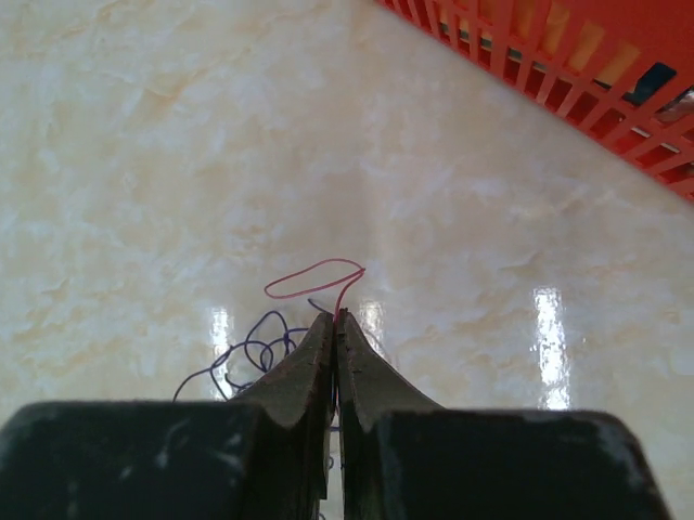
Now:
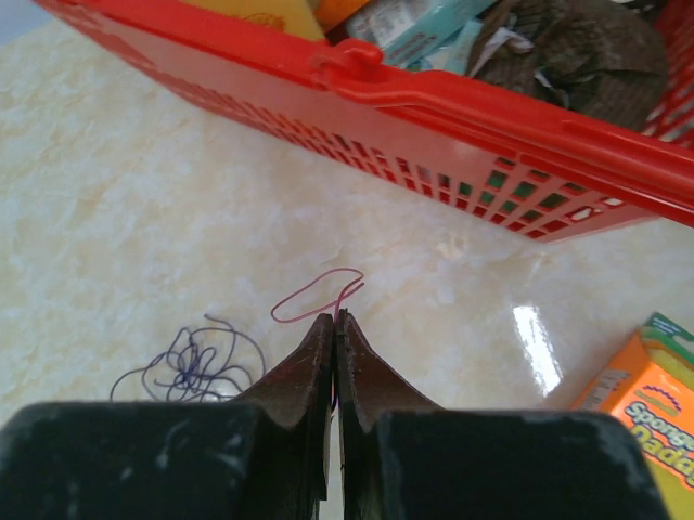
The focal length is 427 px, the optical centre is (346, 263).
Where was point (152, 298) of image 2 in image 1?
[234, 257]
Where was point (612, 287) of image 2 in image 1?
out of view
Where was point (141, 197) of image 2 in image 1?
[239, 108]
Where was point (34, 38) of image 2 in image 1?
out of view
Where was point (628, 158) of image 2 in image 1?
moved
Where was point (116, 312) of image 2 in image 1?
[180, 264]
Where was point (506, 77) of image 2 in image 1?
out of view
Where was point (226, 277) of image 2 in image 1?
[348, 254]
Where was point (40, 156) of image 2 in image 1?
[98, 14]
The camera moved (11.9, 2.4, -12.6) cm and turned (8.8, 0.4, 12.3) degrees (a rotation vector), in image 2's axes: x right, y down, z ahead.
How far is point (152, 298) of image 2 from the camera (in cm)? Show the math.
Match in image 1: (234, 257)
Lens distortion: small
With the camera's turn undone = (234, 257) rotated by (-8.8, -0.4, -12.3) degrees = (238, 347)
Disparity in x = 238 - 152 = 86 px
Pixels from centre = 238 - 346 = -108 px
Depth = (focal length * move right - pixels from centre * move ahead) / disparity = (427 * 11.9 - (-108) * (-12.6)) / 86 = (5081.3 - 1360.8) / 86 = 3720.5 / 86 = 43.3 cm
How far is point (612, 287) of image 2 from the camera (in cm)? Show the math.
Match in image 1: out of view, so can't triangulate
Depth by eye: about 33.1 cm
